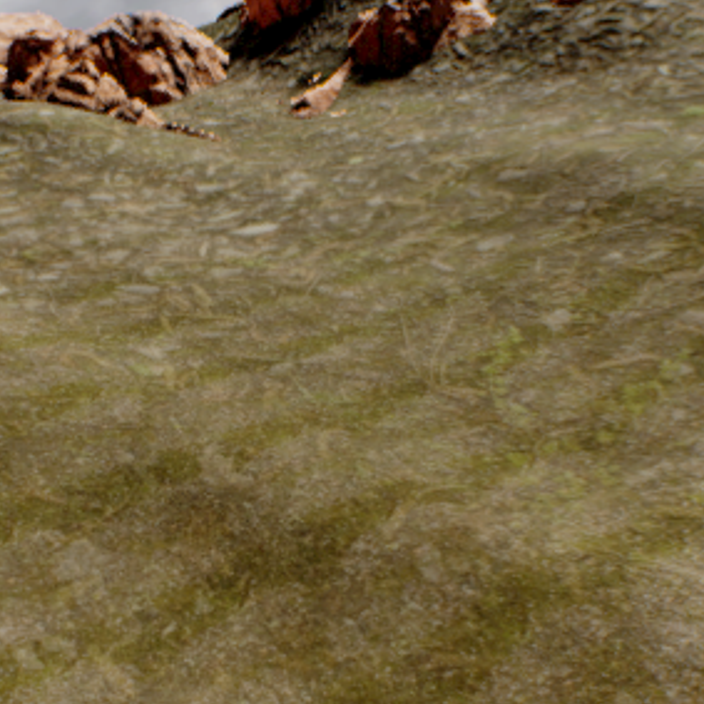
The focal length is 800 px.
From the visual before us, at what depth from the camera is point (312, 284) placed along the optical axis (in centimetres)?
2349

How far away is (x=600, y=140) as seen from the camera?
2917 cm

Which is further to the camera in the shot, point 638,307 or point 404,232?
point 404,232

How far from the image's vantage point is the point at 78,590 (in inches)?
492

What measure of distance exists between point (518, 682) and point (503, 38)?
3436cm

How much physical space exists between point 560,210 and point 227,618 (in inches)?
672

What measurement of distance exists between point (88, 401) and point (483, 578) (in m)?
9.36

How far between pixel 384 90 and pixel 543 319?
23532 mm

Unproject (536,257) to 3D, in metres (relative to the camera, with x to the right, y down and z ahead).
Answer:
(4.61, -2.19, 22.96)

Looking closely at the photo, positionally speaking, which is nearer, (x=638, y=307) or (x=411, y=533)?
(x=411, y=533)

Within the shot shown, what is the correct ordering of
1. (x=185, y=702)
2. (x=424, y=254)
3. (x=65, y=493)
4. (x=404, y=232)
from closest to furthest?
(x=185, y=702) < (x=65, y=493) < (x=424, y=254) < (x=404, y=232)

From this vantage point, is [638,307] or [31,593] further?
[638,307]

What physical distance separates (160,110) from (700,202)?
30842 mm

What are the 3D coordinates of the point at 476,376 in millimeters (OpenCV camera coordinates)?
(2578, 689, 18200)

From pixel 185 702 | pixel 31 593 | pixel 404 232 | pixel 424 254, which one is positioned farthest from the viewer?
pixel 404 232

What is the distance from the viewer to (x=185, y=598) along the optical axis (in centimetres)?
1256

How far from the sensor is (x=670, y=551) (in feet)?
41.7

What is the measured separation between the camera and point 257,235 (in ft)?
91.0

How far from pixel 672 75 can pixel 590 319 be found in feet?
56.2

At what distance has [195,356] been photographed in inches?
767

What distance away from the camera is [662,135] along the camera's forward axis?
28.5 meters

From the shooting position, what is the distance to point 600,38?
3720cm

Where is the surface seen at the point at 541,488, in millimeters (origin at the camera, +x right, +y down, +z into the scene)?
(3223, 2481, 14411)
